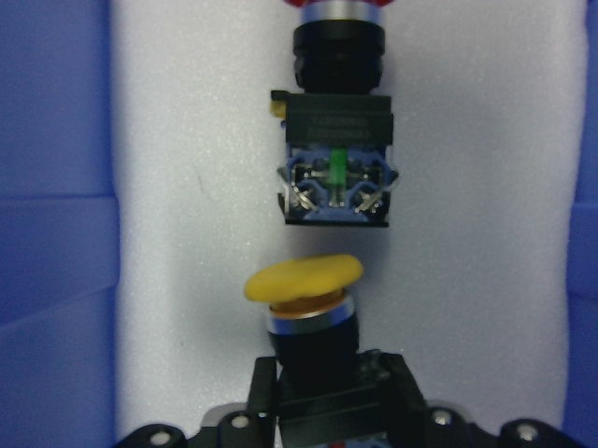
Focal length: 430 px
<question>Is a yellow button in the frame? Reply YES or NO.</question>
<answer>YES.</answer>
